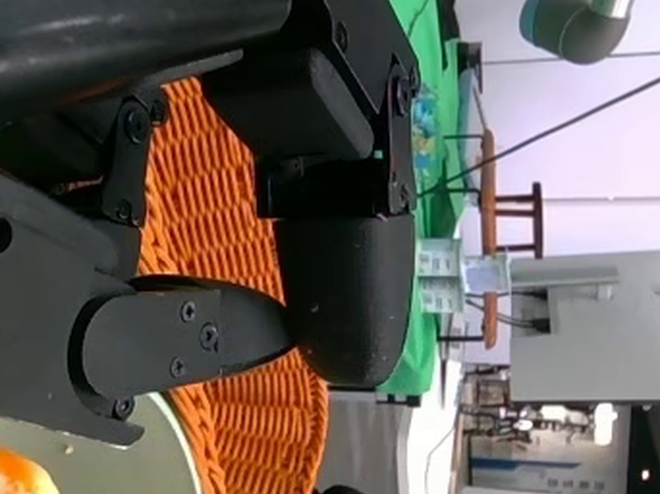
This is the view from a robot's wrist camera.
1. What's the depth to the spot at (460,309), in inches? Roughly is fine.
~40 in
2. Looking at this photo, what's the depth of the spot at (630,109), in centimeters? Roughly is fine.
~192 cm
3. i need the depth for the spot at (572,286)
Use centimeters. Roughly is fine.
~153 cm
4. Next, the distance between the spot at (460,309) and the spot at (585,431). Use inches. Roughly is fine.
~191 in
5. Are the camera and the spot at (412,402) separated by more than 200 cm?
nope
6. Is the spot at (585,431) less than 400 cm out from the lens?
nope
